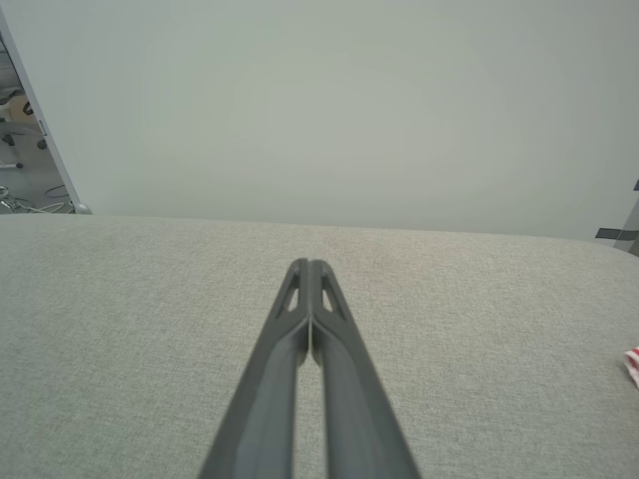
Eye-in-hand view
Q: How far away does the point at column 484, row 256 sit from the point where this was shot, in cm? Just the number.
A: 39.1
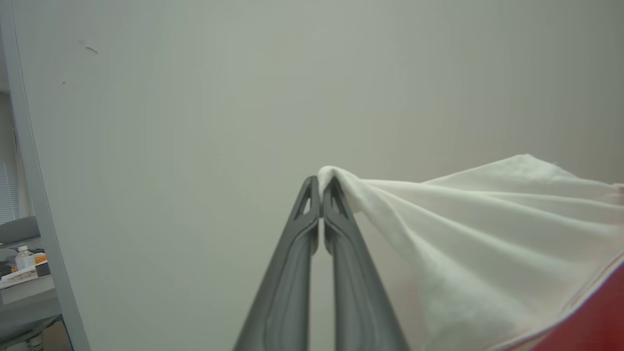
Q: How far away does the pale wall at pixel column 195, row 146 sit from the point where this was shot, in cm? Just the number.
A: 36.1
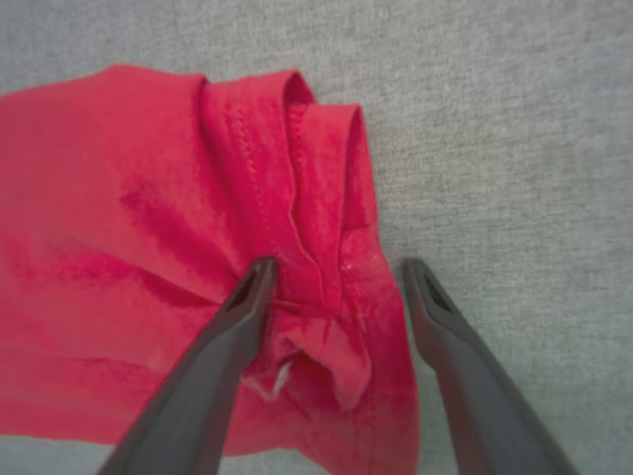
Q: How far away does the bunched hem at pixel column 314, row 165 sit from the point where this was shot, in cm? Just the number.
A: 8.7
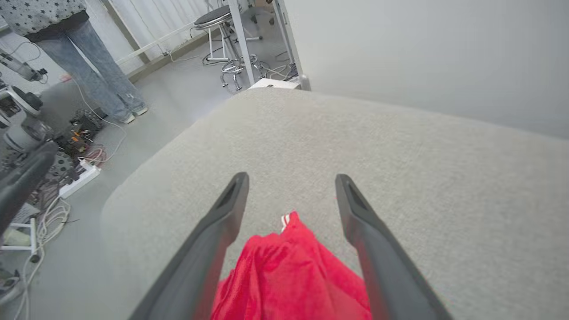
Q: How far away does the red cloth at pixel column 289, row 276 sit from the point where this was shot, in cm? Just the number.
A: 17.3
